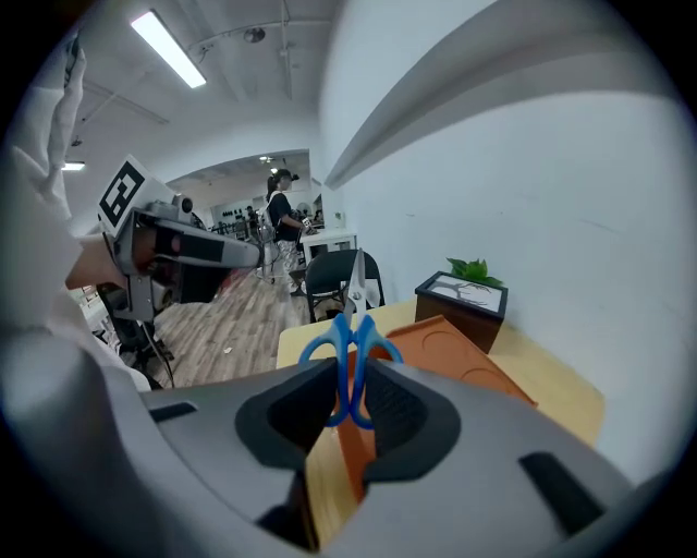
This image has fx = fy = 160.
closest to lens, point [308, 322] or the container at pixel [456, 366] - The container at pixel [456, 366].
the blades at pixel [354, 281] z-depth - 0.5 ft.
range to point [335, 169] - 5.8 ft.
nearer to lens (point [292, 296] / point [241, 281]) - Point [292, 296].
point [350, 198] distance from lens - 6.0 ft.
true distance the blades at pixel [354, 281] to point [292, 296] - 7.2 ft.
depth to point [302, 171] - 14.7 ft.
